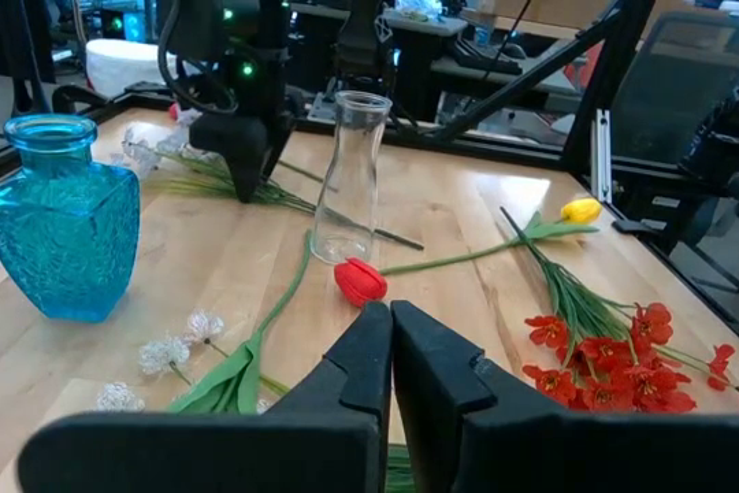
**To group a napkin with the blue vase, which side of the photo, left or right, should it be placed on?**
left

**Which side of the blue vase do I put my fingers on to slide it farther from the gripper, left or right, in the camera view?**
right

